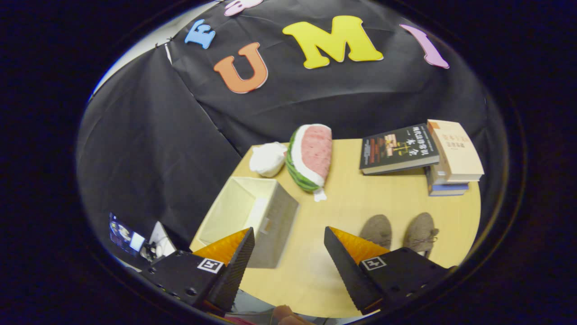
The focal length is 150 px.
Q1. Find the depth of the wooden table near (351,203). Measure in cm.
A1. 39.4

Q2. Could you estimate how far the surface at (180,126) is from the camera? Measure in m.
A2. 0.744

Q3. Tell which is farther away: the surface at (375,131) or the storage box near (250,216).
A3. surface at (375,131)

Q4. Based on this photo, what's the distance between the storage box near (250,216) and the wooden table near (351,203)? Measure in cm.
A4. 35.6

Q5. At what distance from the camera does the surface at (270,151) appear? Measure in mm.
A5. 581

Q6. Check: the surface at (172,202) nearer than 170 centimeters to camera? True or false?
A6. true

